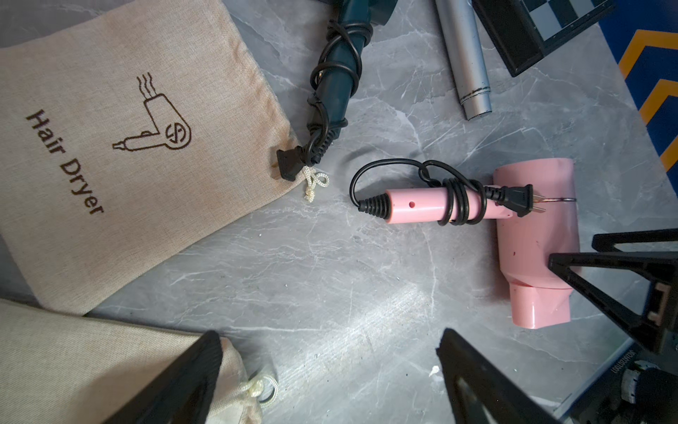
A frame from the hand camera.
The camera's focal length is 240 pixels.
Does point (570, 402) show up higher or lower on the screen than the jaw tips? lower
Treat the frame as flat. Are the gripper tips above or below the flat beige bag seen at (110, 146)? below
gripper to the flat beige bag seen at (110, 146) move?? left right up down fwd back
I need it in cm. left by 19.2 cm, up by 4.0 cm and forward by 14.4 cm
